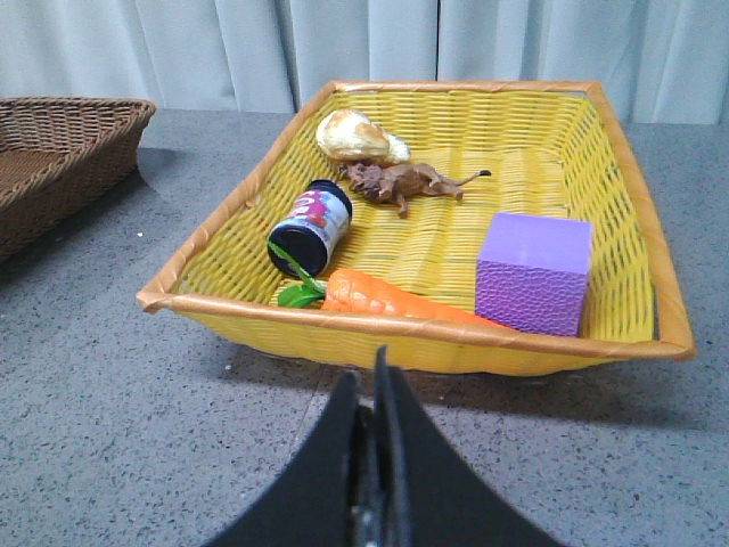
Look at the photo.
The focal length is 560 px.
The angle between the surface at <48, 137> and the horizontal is 74°.
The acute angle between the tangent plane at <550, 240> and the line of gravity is 90°.
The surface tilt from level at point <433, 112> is 78°.
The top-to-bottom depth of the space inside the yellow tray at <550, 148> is 6.9 centimetres.
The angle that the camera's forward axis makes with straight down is 56°.
